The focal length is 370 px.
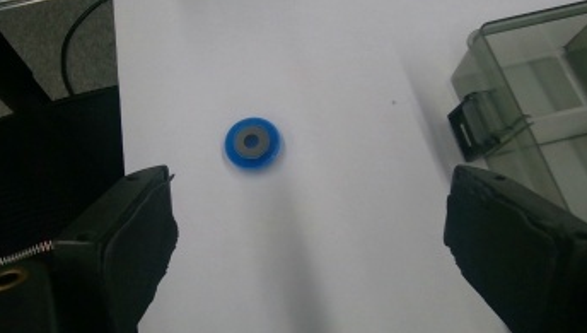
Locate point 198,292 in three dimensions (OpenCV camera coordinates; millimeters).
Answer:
(-45, 61, 176)

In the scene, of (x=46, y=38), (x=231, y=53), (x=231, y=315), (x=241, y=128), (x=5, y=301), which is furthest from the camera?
(x=46, y=38)

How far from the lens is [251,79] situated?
212 mm

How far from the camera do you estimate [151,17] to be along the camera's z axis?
0.748 ft

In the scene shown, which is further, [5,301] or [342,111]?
[342,111]

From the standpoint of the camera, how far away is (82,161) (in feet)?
0.88

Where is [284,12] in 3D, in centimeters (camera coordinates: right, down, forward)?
(-0.6, -9.4, 22.6)

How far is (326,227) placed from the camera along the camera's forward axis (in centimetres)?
18.4

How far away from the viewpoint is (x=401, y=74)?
21.0 cm

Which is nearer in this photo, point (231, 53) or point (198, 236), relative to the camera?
point (198, 236)

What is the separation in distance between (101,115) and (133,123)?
174mm

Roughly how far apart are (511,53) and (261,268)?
16.9 centimetres

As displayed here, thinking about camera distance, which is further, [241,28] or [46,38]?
[46,38]

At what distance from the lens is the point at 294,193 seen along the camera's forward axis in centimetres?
19.0

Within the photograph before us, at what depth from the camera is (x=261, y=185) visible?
0.19 meters

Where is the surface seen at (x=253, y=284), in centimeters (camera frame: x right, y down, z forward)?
(-1.9, 5.6, 17.7)

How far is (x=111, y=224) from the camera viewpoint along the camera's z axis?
0.07 m

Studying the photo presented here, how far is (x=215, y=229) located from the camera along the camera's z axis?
0.18m

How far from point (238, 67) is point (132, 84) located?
0.06 metres

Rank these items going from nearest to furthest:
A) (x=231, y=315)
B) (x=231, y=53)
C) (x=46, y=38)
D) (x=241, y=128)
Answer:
(x=231, y=315) → (x=241, y=128) → (x=231, y=53) → (x=46, y=38)

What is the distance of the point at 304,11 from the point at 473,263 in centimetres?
18.6

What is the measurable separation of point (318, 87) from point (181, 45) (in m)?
0.09

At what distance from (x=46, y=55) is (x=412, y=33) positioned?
1.10 metres
